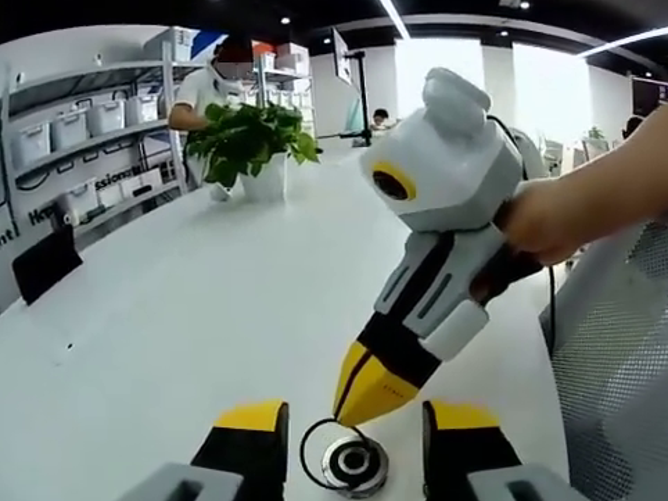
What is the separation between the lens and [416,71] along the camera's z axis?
15.751 feet

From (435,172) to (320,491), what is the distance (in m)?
0.199

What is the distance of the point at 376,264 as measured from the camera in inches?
15.83

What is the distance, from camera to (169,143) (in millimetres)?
2520

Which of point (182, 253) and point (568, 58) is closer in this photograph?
point (182, 253)

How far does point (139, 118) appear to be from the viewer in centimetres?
172.9

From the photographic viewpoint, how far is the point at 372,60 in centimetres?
498.2

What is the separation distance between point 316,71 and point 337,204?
19.433 feet

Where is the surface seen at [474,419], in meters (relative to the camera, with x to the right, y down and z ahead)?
(0.046, 0.056, 0.077)

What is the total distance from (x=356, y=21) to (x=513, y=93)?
3.207 meters

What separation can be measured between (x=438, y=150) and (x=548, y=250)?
0.099 metres

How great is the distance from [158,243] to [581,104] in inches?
262.36

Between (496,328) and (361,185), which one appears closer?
(496,328)

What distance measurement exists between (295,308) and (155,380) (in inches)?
7.09

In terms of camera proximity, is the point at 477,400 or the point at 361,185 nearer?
the point at 477,400

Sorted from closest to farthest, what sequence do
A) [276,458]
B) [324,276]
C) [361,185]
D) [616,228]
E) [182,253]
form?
[276,458]
[616,228]
[324,276]
[182,253]
[361,185]

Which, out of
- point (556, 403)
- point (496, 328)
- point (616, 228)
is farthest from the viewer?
point (496, 328)

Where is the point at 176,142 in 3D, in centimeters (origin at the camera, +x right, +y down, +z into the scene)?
(-134.3, -91.9, 209.9)

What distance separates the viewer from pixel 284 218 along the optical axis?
63.5 cm

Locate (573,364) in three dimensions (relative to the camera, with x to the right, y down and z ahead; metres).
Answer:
(0.221, 0.104, 0.189)

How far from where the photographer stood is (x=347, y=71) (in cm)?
191.9

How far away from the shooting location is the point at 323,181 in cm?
96.3

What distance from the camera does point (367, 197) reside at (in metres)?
0.718
